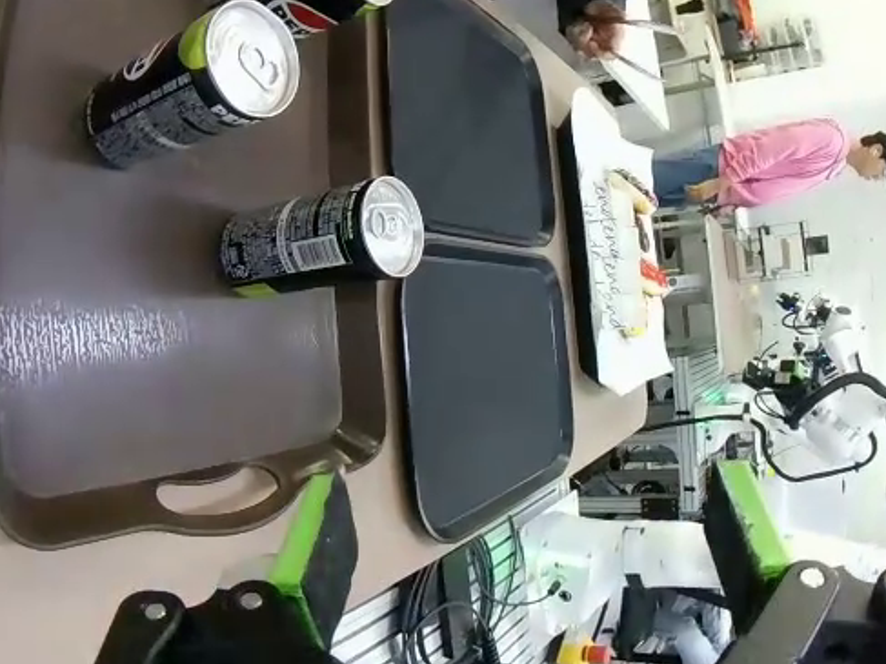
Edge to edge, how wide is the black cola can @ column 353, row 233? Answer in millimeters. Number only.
45
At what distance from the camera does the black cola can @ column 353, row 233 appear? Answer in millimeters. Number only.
306
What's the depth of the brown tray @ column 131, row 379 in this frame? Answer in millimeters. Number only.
303
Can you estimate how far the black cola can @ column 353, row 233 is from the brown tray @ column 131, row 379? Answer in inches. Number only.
5.6
